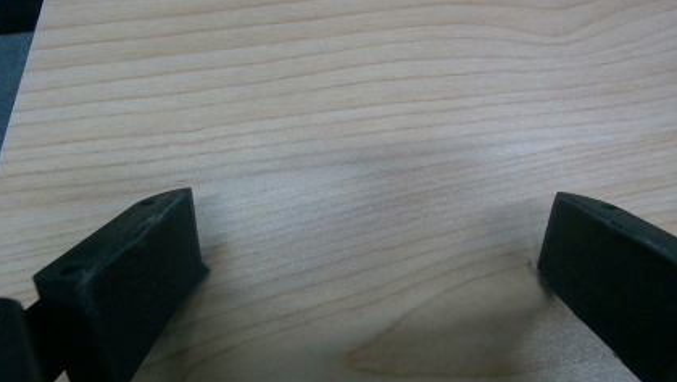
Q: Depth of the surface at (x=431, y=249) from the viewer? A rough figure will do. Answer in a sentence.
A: From where the picture was taken, the surface at (x=431, y=249) is about 4 in away.
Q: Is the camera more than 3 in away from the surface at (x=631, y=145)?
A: yep
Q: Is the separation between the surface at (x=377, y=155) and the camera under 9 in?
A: yep
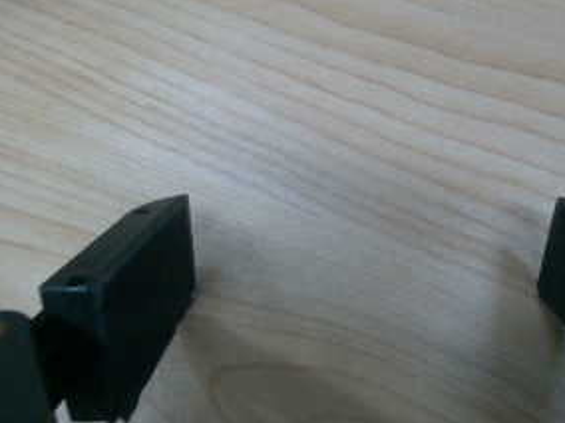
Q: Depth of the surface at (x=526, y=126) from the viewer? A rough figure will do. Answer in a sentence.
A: From where the picture was taken, the surface at (x=526, y=126) is about 5 in away.
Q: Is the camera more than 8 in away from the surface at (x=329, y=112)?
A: nope
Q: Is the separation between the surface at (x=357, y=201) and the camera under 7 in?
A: yep
